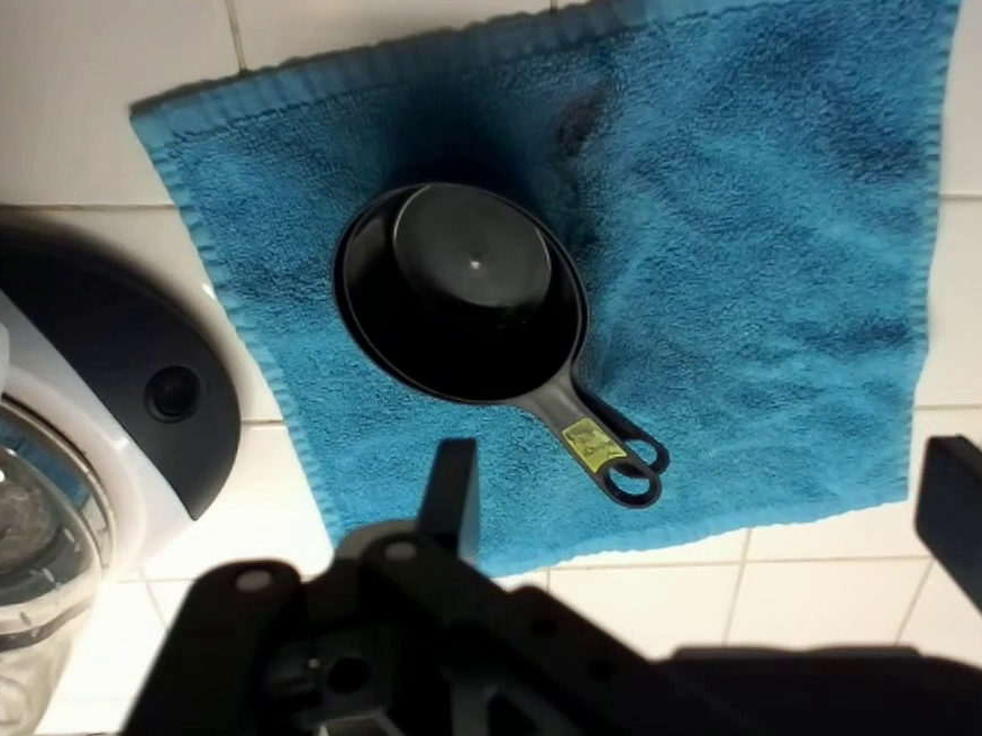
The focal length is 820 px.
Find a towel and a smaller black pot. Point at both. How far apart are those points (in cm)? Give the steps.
Towel: at (699, 114), depth ≈ 30.5 cm
Smaller black pot: at (454, 273), depth ≈ 33.7 cm
Gap in the image plane ≈ 10.9 cm
Depth gap = 33.7 − 30.5 = 3.2 cm
Distance = √(gap in the image plane² + depth gap²) = √(10.9² + 3.2²) = 11.4 cm
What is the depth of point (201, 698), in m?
0.09
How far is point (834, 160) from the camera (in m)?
0.31
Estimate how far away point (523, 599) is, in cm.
9.7
